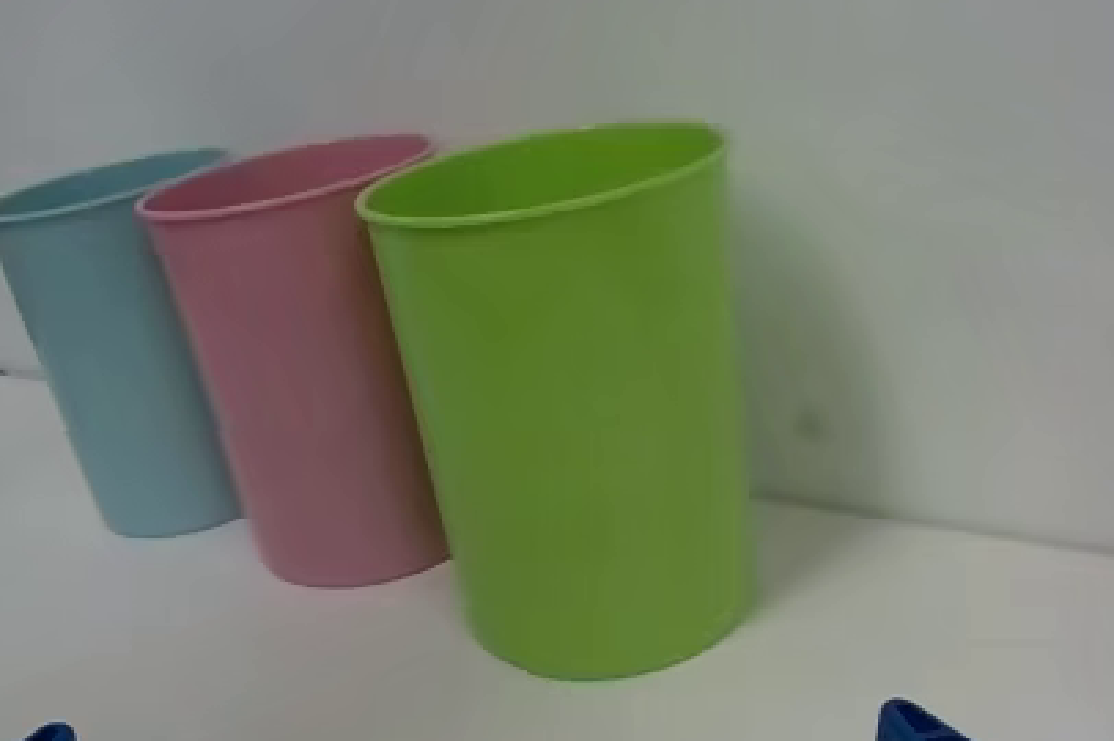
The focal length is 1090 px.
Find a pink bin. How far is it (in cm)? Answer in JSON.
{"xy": [278, 295], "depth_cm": 53.3}
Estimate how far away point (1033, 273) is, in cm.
47.9
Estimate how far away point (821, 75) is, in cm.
49.9
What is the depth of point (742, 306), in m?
0.58
